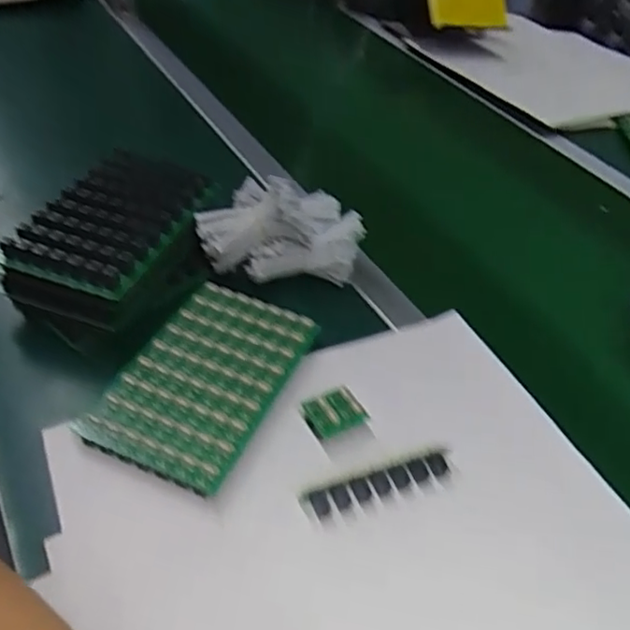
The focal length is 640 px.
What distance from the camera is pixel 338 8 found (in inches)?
51.09

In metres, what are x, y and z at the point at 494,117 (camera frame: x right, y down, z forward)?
(0.289, -0.317, 1.028)

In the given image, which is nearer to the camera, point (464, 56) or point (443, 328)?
point (443, 328)

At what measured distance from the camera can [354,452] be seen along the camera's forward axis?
48.5cm

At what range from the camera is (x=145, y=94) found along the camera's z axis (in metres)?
1.027

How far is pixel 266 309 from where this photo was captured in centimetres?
57.3

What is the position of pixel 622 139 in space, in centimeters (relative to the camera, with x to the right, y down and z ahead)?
(45.8, -26.2, 95.6)

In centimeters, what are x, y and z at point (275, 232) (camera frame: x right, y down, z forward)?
(-3.7, -7.8, 60.4)

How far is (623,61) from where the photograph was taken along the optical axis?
4.169 feet

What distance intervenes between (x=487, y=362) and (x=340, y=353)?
0.420ft

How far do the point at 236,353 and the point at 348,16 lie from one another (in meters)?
0.992

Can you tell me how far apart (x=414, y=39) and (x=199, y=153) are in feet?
1.705

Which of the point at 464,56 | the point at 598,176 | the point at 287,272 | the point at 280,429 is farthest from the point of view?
the point at 464,56

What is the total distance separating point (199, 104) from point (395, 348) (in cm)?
51.3

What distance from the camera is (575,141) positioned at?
37.81 inches

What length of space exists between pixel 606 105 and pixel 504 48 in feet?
0.765

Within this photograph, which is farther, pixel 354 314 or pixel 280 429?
pixel 354 314

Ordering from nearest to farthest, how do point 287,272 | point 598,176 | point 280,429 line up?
1. point 280,429
2. point 287,272
3. point 598,176

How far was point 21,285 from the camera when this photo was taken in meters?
0.539

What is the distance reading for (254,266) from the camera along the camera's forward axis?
0.599 meters

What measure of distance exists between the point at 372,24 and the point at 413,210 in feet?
1.205

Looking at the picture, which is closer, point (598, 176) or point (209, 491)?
point (209, 491)

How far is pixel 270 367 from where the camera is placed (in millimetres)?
520
